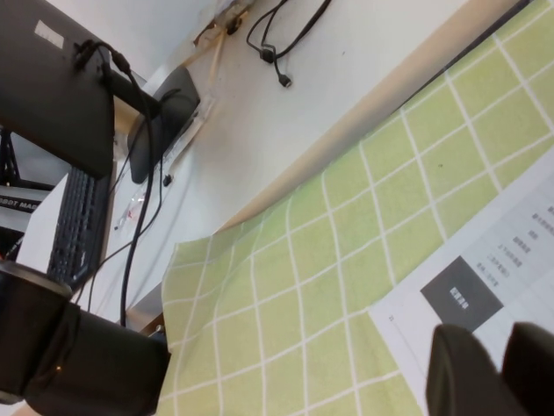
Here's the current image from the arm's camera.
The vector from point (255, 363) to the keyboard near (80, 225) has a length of 562 mm.
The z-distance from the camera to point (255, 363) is 357 mm.
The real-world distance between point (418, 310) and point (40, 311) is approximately 247 mm.
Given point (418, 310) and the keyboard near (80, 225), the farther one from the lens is the keyboard near (80, 225).
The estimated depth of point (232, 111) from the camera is 617 mm.
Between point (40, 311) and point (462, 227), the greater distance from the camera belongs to point (40, 311).
